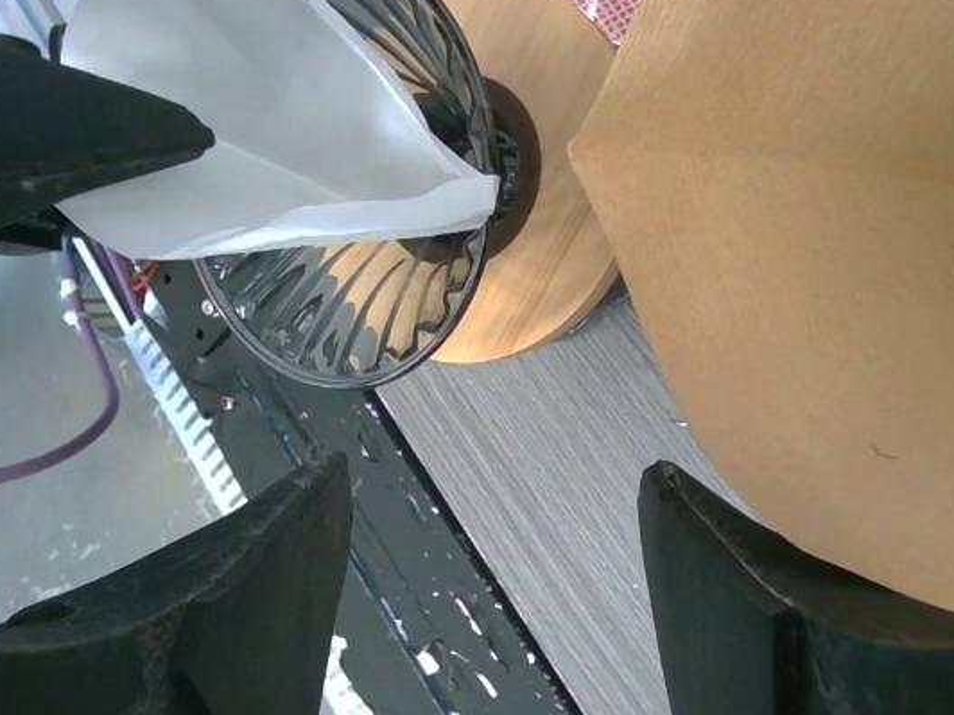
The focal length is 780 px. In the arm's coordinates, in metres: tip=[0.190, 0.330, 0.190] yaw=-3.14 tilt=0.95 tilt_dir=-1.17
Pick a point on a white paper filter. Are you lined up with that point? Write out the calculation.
White paper filter: at (203, 25)
Going straight down, the gripper lands at: (715, 417)
Gap right in the image ≈ -0.077 m
Gap up in the image ≈ 0.101 m
Image right, in the arm's axes = (cos(yaw), sin(yaw)) = (cos(-3.14), sin(-3.14)) = (-1.000, -0.002)
Image up, in the arm's axes = (-sin(yaw), cos(yaw)) = (0.002, -1.000)
Move = gap right × image right + gap up × image up = -0.077 × (-1.000, -0.002) + 0.101 × (0.002, -1.000) = (0.077, -0.101) m
New position = tip + move = (0.190, 0.330) + (0.077, -0.101) = (0.267, 0.229) m
Length of the move = √(0.077² + (-0.101)²) = 0.127 m
Lined up (within 0.02 m)? 0.127 ≥ 0.02, so no
